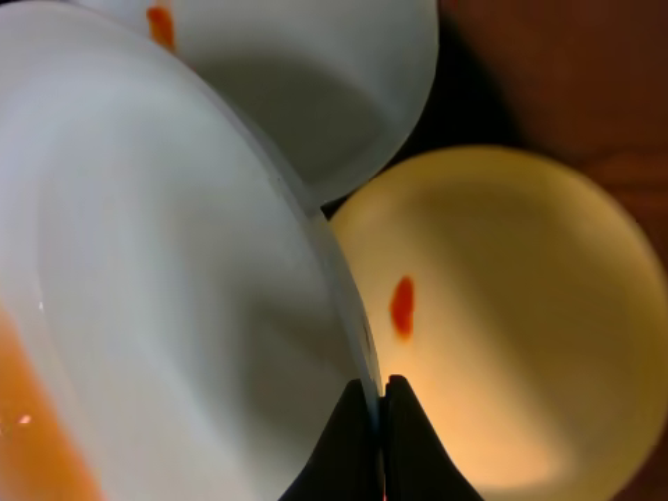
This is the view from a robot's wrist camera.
The range from the camera to the pale yellow plate seen at x=522, y=320 is 0.247 m.
The lateral shift required before the jaws line up with the pale yellow plate seen at x=522, y=320 is 0.086 m right.
